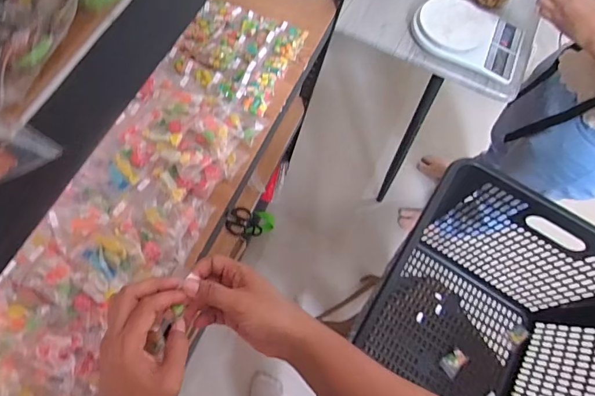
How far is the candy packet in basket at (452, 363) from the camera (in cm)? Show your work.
Edges: (443, 371), (463, 353)
Actual size: about 5.7 cm
Apparent size = sqrt((463 - 443)^2 + (371 - 353)^2) = 27 px
Focal length: about 390 px
Depth = focal length * actual size / apparent size = 390 * 5.7 / 27 = 82.3 cm
